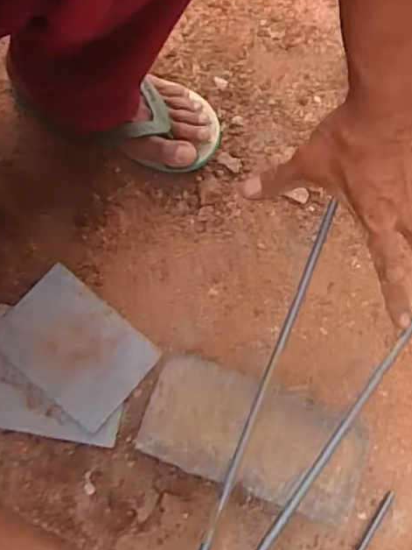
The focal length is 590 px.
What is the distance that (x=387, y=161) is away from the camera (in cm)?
43.4

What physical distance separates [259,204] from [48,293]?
0.26 metres

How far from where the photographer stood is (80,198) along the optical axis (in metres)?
0.68

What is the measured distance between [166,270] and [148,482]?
232 mm

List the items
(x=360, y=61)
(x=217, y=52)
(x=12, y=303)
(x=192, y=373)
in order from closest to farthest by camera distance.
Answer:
(x=360, y=61)
(x=192, y=373)
(x=12, y=303)
(x=217, y=52)

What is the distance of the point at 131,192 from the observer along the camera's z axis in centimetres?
69.7

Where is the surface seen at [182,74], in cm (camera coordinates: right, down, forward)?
(-2.9, -24.2, 72.0)

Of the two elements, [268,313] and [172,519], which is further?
[268,313]

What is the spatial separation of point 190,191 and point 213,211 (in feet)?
0.12

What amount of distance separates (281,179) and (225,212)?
0.22 m

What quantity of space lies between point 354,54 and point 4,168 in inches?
17.37

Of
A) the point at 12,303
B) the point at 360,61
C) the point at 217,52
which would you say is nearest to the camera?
the point at 360,61

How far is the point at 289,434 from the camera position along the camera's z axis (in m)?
0.56

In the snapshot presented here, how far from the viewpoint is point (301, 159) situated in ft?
1.54

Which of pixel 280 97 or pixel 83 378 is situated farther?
pixel 280 97

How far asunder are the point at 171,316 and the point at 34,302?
151 millimetres

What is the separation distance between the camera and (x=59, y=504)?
606mm

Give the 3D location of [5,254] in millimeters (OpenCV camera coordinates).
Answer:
(-226, -23, 667)

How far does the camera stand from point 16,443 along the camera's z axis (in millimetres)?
615

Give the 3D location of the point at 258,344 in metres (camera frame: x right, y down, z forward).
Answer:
(0.058, 0.077, 0.657)

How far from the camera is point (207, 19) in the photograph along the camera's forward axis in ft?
2.41

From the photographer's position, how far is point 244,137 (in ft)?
2.33

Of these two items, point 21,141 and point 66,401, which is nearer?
point 66,401
